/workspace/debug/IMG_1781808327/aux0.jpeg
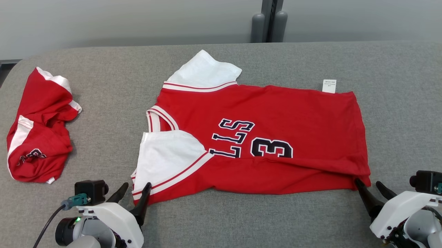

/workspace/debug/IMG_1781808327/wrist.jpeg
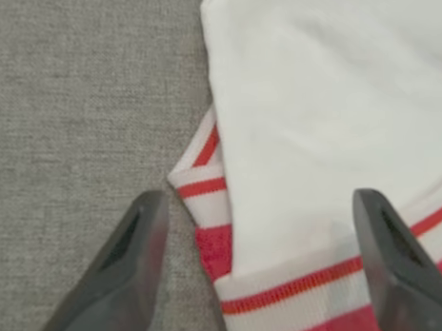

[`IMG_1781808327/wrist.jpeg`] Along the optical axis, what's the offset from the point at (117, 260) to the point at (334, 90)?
Approximately 5.4 cm
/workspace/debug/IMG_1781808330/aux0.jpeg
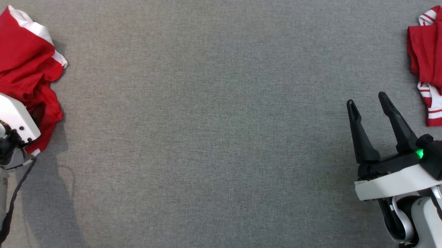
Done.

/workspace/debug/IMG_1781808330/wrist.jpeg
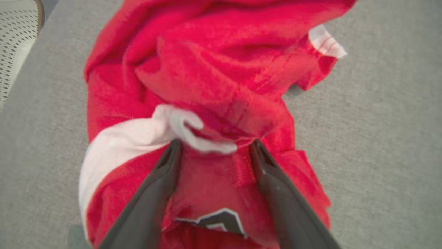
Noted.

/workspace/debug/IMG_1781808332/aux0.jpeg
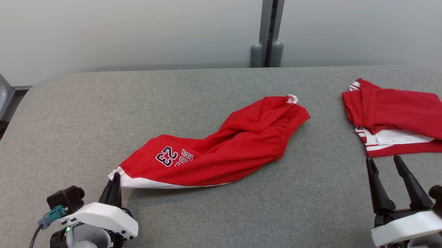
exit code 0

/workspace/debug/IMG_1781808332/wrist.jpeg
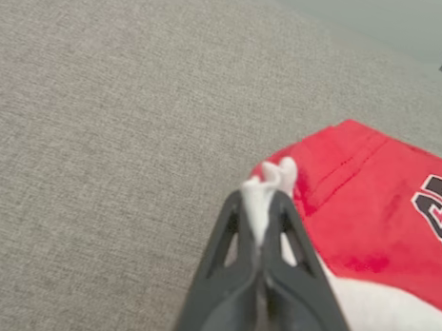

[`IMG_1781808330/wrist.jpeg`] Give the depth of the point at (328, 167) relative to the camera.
Approximately 10.8 cm
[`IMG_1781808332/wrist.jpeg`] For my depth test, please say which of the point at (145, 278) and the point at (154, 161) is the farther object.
The point at (154, 161)
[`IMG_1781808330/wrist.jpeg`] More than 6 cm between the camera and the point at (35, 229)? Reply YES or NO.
YES
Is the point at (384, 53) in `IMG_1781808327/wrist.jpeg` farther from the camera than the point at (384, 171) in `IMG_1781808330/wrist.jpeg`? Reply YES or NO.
YES
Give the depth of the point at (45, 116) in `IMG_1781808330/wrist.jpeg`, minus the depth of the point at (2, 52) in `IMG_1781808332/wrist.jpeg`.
-13.1 cm
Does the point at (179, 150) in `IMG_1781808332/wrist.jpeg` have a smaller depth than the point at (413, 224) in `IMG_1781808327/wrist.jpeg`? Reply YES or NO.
NO
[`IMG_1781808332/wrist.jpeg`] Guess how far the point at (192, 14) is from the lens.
Approximately 32.3 cm
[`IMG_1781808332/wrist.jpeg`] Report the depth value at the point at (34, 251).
Approximately 17.8 cm
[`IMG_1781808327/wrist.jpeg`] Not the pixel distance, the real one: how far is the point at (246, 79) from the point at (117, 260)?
Approximately 7.6 cm
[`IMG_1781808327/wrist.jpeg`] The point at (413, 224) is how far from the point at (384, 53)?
Approximately 5.7 cm
